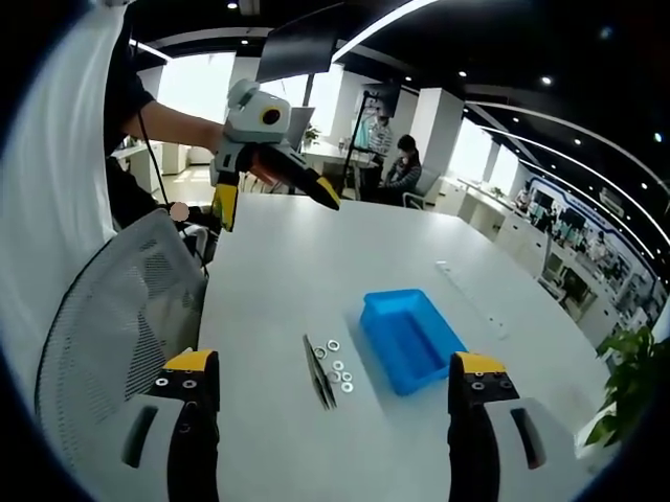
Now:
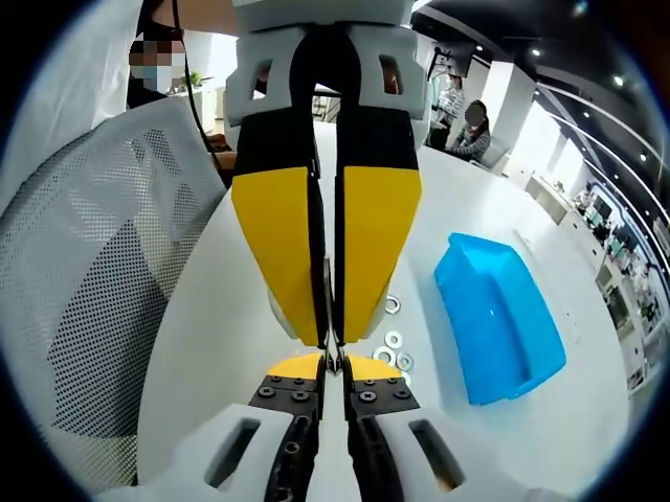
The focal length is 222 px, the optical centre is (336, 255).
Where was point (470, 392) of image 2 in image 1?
[396, 388]
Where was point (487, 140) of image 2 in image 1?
[418, 171]
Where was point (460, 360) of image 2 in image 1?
[385, 371]
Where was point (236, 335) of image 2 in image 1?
[245, 378]
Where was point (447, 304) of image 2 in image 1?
[371, 338]
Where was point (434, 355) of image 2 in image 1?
[366, 370]
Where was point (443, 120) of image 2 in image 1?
[375, 159]
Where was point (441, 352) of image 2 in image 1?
[371, 369]
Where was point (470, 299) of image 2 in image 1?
[382, 334]
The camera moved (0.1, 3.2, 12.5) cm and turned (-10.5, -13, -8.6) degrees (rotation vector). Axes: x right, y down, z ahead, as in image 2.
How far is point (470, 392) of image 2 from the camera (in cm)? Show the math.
In image 1: (396, 388)
Lens distortion: too large to triangulate
Depth ≈ 13.5 cm
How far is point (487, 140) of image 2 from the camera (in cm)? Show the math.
In image 1: (418, 171)
Lens distortion: too large to triangulate
Depth ≈ 149.4 cm
